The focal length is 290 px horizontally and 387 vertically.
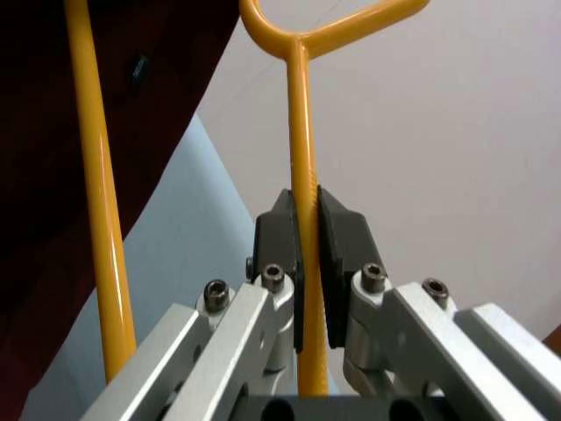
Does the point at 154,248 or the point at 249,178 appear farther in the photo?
the point at 249,178

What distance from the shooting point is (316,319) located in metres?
0.11

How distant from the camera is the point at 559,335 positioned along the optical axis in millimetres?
619

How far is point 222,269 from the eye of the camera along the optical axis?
541 millimetres

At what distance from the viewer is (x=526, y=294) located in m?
0.65

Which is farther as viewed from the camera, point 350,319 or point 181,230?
point 181,230

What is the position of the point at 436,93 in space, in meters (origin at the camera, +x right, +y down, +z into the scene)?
(0.396, -0.218, 0.706)

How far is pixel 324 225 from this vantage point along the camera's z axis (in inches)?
4.36

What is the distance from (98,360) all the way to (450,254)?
2.494 feet

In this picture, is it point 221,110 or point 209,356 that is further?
point 221,110

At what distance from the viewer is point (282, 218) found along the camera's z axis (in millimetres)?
110

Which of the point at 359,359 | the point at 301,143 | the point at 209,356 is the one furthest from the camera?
the point at 301,143

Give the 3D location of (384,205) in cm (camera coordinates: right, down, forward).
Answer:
(26.0, -0.9, 69.0)

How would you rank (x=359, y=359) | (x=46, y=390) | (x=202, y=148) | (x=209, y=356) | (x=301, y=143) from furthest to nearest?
1. (x=202, y=148)
2. (x=46, y=390)
3. (x=301, y=143)
4. (x=359, y=359)
5. (x=209, y=356)

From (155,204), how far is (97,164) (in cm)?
45.9

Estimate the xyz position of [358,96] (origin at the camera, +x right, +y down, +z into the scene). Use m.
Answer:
(0.206, -0.216, 0.717)

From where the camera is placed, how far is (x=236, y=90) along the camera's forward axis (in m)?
0.74

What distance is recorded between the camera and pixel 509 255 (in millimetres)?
662

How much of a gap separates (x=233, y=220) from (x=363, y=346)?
50.1 centimetres

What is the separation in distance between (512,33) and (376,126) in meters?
0.38

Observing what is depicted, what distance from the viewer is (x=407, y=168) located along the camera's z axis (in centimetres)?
69.4

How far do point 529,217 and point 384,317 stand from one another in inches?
32.11

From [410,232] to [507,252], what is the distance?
0.23m
